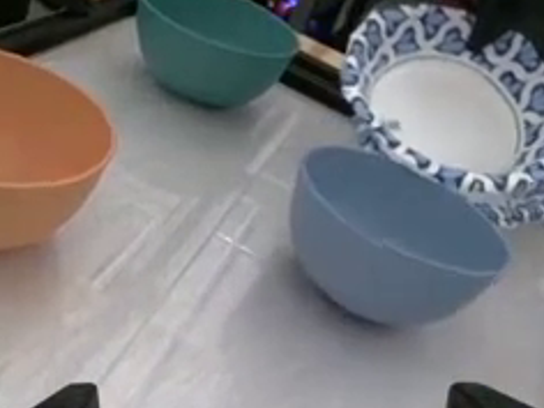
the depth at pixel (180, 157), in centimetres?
60.6 cm.
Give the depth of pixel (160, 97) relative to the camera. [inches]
27.1 in.
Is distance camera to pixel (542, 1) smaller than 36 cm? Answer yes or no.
No.
